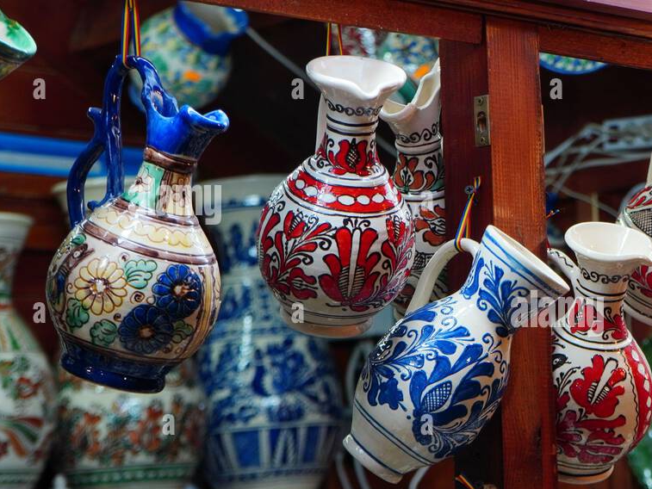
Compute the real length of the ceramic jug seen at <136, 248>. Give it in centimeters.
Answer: 21.4 centimeters.
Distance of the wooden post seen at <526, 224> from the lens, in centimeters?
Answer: 155.0 centimeters.
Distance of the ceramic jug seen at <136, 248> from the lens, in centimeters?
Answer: 142.4 centimeters.
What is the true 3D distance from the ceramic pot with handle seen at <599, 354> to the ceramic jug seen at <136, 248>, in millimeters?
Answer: 350 millimeters.
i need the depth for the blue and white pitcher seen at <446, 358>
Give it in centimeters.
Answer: 147.8 centimeters.
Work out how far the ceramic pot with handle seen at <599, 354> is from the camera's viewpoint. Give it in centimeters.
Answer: 157.5 centimeters.
